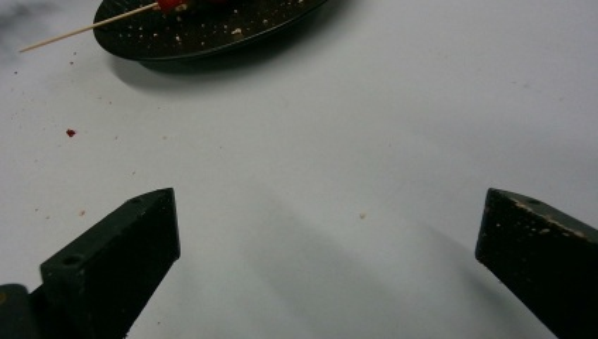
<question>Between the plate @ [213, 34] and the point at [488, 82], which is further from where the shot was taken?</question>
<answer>plate @ [213, 34]</answer>
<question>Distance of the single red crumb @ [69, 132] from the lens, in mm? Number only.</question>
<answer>196</answer>
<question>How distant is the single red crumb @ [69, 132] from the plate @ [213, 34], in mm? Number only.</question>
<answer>112</answer>
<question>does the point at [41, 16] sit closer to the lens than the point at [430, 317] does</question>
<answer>no</answer>
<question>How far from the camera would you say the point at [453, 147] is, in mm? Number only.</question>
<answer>134</answer>
